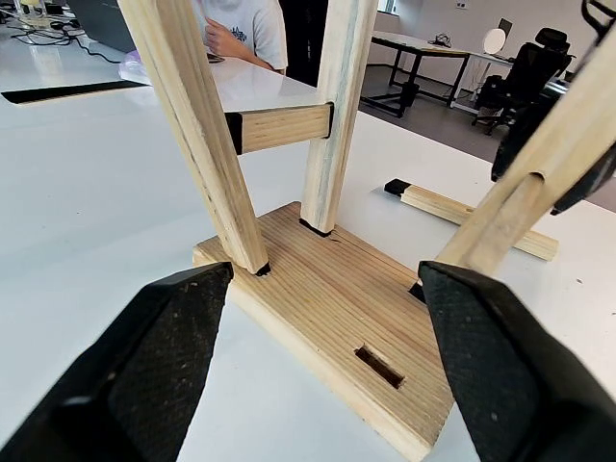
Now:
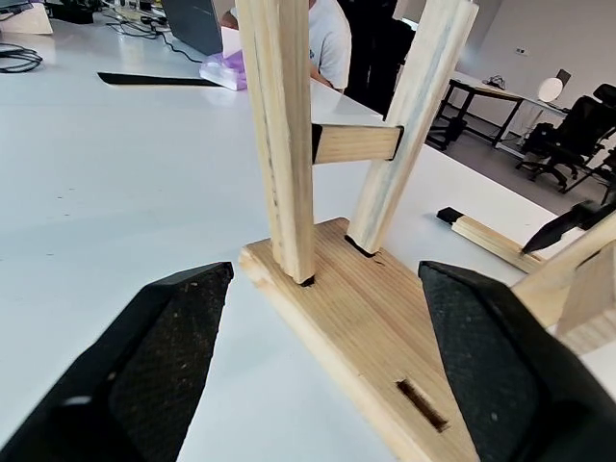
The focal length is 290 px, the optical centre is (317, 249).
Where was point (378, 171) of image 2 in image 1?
[318, 151]
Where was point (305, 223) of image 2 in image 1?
[244, 214]
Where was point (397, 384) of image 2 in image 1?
[356, 352]
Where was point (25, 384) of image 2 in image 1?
out of view
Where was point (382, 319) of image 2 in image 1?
[338, 293]
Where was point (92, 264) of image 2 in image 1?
out of view
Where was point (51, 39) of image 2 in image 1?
out of view
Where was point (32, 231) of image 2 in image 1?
out of view
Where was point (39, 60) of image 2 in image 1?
out of view
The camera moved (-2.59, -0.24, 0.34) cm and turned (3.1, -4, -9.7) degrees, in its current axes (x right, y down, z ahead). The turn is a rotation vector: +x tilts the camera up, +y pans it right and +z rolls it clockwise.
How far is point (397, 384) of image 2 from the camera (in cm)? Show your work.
Same point in image 1: (356, 352)
Lens distortion: small
With the camera's turn undone = (356, 352) rotated by (-3.1, 4, 9.7) degrees = (358, 378)
Disparity in x = 358 - 397 = -39 px
Pixels from centre = 358 - 317 = 41 px
Depth = (focal length * move right - pixels from centre * move ahead) / disparity = (290 * (-2.59) - 41 * 0.34) / (-39) = (-751.1 - 13.94) / (-39) = -765.04 / (-39) = 19.6 cm
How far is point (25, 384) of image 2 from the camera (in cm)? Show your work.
Same point in image 1: out of view, so can't triangulate
Estimated depth ≈ 15.7 cm
